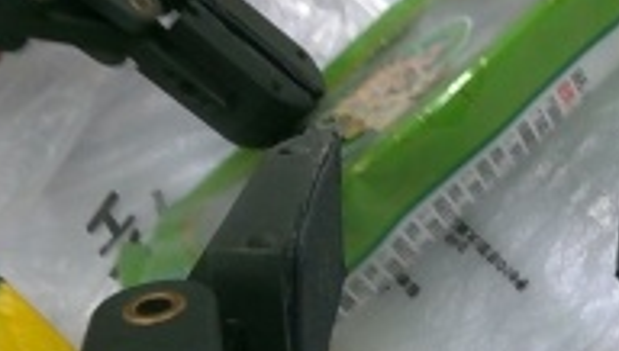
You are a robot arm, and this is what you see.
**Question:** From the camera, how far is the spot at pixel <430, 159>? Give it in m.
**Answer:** 0.134 m.

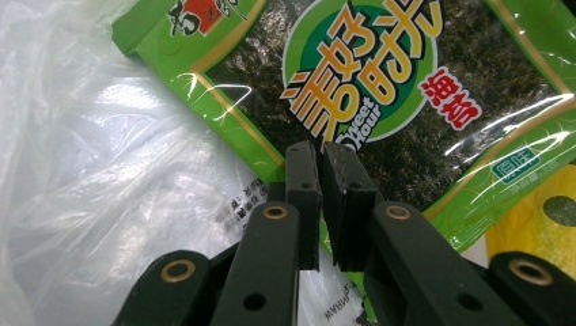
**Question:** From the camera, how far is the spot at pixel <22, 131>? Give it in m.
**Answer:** 0.090 m.

